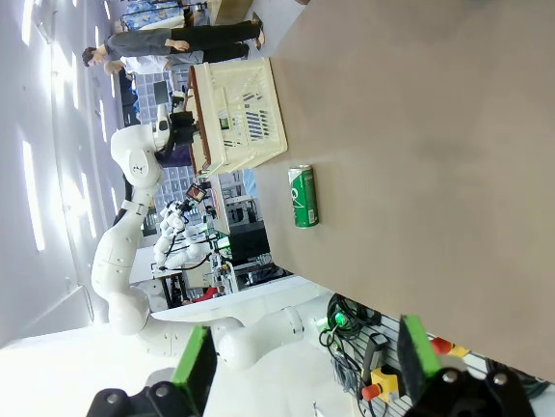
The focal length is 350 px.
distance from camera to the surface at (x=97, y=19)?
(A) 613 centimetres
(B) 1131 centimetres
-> A
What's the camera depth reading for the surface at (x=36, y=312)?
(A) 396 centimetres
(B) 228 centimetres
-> B
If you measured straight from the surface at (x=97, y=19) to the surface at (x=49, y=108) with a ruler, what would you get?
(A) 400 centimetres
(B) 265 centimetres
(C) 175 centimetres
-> A
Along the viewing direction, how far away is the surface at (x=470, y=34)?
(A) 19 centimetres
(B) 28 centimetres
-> B
